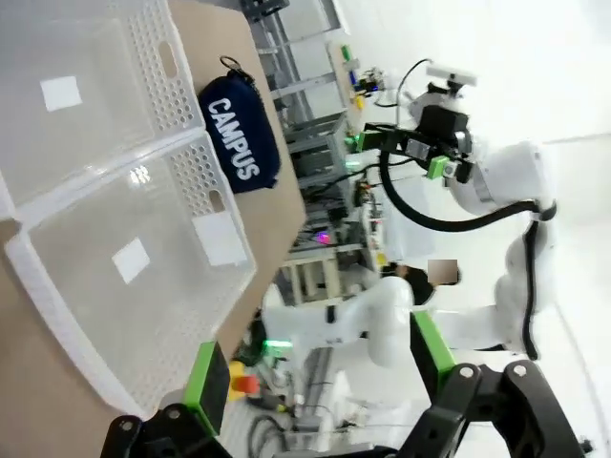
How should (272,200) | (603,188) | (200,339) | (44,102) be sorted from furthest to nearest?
(603,188) → (272,200) → (200,339) → (44,102)

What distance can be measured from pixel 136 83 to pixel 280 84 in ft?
7.174

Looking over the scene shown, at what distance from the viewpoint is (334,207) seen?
8.931ft

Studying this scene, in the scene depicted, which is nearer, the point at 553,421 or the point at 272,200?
the point at 553,421

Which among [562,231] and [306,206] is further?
[562,231]

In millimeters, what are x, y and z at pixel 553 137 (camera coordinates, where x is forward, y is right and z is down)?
(3311, 2974, -1167)

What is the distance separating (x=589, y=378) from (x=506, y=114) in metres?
2.921

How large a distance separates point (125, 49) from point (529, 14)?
162.23 inches

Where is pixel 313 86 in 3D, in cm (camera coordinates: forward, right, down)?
(222.5, 5.0, -101.4)

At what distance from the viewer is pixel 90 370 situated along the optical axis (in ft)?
0.836

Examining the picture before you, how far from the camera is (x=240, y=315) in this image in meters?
0.574

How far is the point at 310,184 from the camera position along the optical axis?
250.7 cm

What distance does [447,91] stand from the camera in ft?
1.396

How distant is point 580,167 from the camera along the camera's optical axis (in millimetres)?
3354

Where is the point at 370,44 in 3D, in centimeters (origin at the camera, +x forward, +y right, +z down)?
(338.8, 71.3, -210.1)

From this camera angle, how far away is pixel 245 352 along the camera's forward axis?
774mm

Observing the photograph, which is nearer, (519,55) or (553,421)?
(553,421)

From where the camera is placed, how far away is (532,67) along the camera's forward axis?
2.965m

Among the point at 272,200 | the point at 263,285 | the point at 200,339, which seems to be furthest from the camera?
the point at 272,200

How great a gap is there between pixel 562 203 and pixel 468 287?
6.146 ft

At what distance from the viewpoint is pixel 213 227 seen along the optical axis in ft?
1.569

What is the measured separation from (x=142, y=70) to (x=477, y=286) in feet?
12.537

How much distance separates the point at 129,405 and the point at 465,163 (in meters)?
0.421
